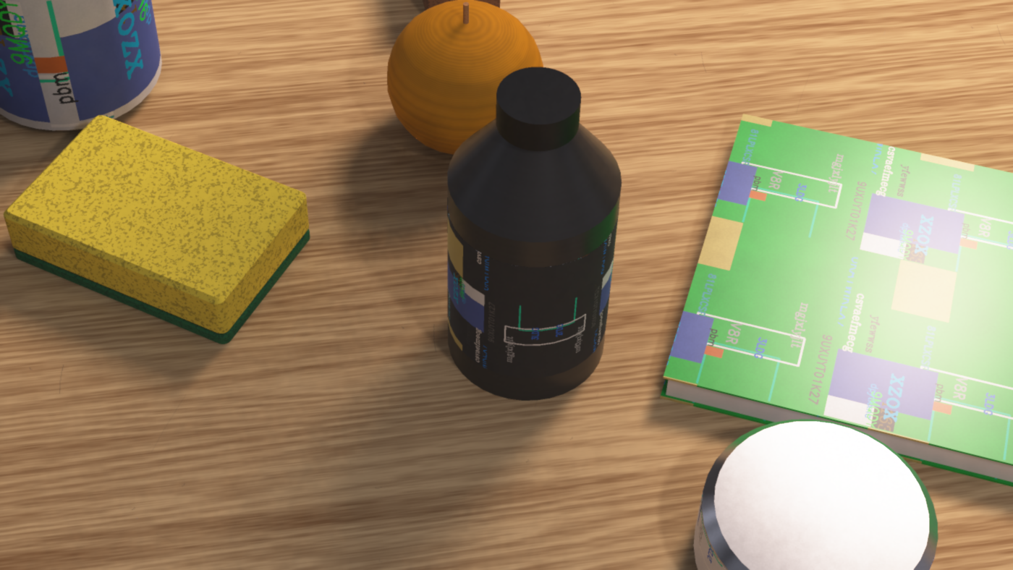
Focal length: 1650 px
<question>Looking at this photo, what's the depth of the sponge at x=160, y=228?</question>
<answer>68.4 centimetres</answer>
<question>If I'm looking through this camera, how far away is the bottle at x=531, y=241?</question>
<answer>59.5 centimetres</answer>
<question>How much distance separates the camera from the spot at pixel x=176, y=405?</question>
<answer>66.1 centimetres</answer>
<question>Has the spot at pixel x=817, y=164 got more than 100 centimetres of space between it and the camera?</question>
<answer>no</answer>
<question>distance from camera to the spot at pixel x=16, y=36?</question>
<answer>71.1 centimetres</answer>
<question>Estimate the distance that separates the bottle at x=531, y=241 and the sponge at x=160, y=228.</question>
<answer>17.7 centimetres</answer>
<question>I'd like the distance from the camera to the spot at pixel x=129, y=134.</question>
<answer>72.0 centimetres</answer>
